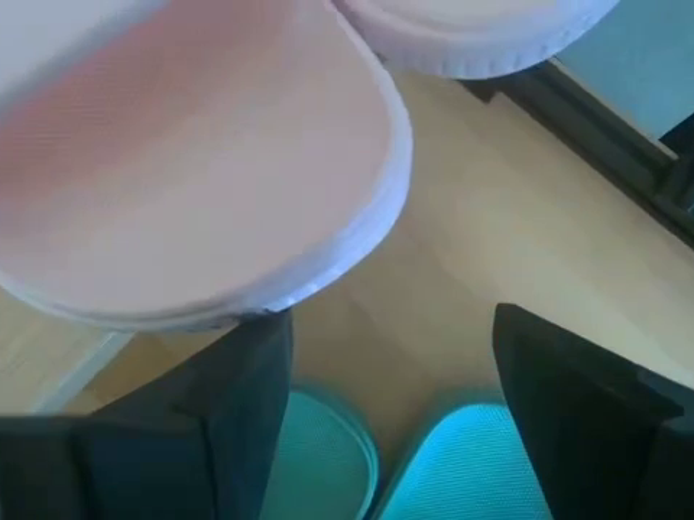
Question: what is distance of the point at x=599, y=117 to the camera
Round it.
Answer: 26cm

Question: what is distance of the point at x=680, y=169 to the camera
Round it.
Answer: 24cm

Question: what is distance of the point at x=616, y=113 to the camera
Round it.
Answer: 26cm

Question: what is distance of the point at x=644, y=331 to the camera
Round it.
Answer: 25cm

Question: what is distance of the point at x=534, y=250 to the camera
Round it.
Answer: 26cm

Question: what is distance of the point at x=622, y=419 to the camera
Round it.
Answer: 6cm

